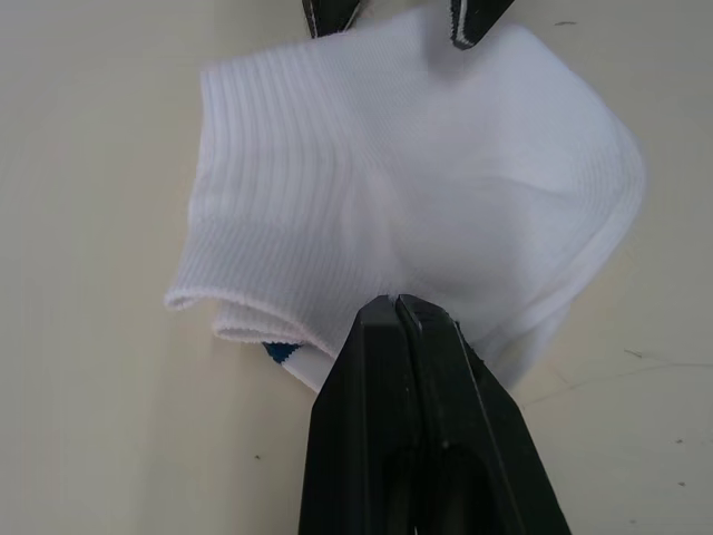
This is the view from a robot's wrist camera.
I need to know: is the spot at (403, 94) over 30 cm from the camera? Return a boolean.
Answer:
false
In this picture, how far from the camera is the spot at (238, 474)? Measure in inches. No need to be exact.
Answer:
roughly 4 in
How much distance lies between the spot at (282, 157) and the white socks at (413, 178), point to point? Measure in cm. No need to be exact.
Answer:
roughly 3 cm
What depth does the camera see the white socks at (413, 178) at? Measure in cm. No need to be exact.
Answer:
roughly 11 cm
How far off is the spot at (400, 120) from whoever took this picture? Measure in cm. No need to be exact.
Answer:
roughly 11 cm
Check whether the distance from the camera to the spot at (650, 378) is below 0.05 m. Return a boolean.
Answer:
false
